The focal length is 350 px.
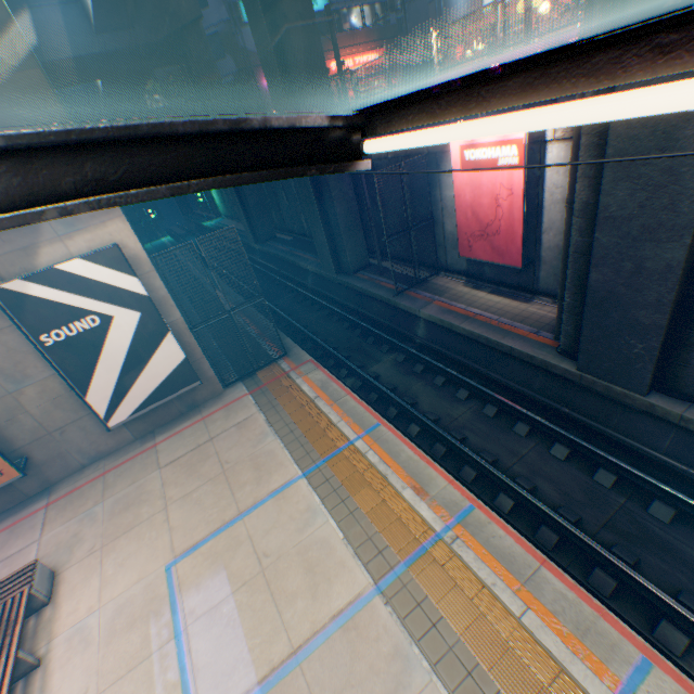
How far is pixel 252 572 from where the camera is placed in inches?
263

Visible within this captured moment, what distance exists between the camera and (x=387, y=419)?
35.7ft

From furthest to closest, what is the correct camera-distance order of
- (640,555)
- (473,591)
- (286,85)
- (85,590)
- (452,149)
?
(286,85) > (452,149) > (85,590) > (640,555) > (473,591)

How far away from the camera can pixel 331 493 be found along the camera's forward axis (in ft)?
25.2

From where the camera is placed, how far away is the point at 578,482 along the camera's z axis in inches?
308

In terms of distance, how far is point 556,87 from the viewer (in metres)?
1.30

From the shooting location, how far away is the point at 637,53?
3.56 ft

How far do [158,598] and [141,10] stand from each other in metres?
28.6

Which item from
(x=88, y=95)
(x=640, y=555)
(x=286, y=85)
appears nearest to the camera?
(x=640, y=555)

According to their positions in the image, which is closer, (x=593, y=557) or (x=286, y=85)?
(x=593, y=557)

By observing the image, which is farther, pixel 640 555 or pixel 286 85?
pixel 286 85

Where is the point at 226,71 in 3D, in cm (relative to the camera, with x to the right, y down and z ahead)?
(-965, -2203, 2770)

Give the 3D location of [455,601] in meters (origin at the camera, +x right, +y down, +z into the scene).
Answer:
(1.73, 4.04, 5.52)

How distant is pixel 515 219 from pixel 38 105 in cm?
1222

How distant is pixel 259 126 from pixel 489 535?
22.9 ft

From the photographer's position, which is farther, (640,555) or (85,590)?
(85,590)

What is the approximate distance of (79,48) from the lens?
752 inches

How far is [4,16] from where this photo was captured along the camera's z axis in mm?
6758

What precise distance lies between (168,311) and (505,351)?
33.4ft

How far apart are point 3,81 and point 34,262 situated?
3621 millimetres

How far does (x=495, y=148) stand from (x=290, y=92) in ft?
30.2

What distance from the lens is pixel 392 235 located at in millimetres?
13539

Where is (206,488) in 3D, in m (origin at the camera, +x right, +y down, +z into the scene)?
(-3.50, 3.53, 8.65)
